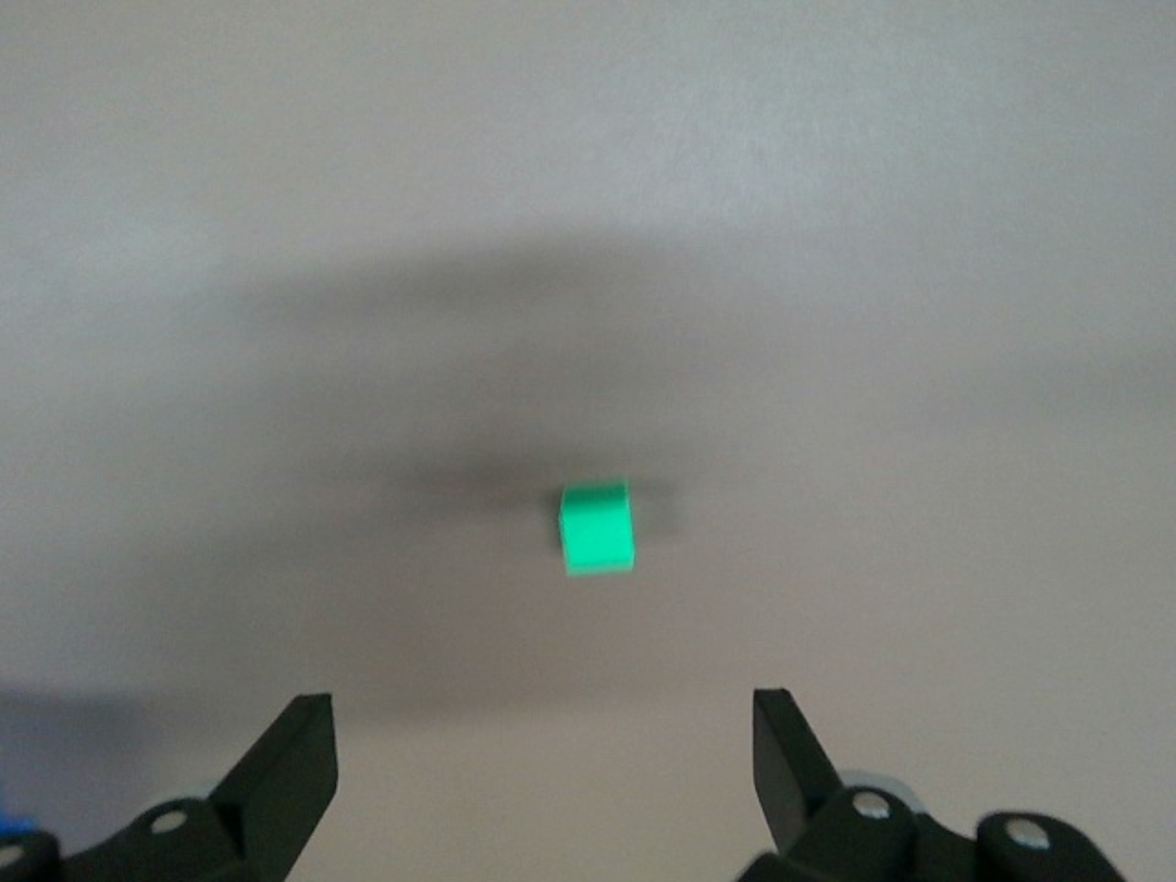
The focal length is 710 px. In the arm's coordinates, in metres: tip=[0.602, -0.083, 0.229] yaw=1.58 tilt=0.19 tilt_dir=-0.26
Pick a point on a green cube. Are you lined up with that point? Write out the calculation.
Green cube: at (598, 526)
Where the gripper would land: (590, 426)
Error right in the image ≈ 0.006 m
Error up in the image ≈ -0.047 m
Image right, in the arm's axes = (cos(yaw), sin(yaw)) = (cos(1.58), sin(1.58)) = (-0.009, 1.000)
Image up, in the arm's axes = (-sin(yaw), cos(yaw)) = (-1.000, -0.009)
Move = error right * image right + error up * image up = 0.006 * (-0.009, 1.000) + (-0.047) * (-1.000, -0.009) = (0.047, 0.006) m
Goal = tip + move = (0.602, -0.083) + (0.047, 0.006) = (0.649, -0.077) m
Length of the move = sqrt(0.047^2 + 0.006^2) = 0.047 m
Lined up (within 0.02 m)? 0.047 >= 0.02, so no
